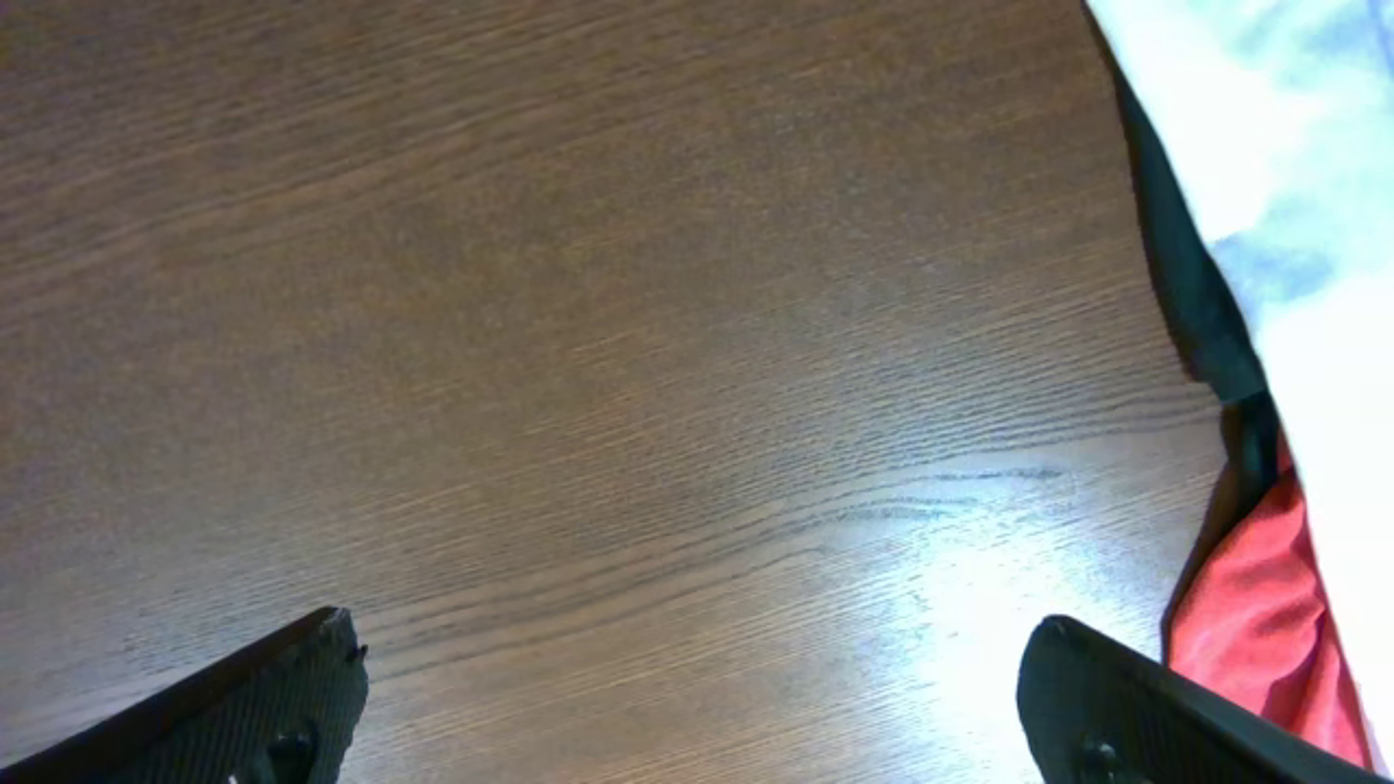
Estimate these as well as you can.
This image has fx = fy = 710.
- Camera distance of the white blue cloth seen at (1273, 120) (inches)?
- In camera coordinates, the white blue cloth seen at (1273, 120) has a depth of 8.9 inches.
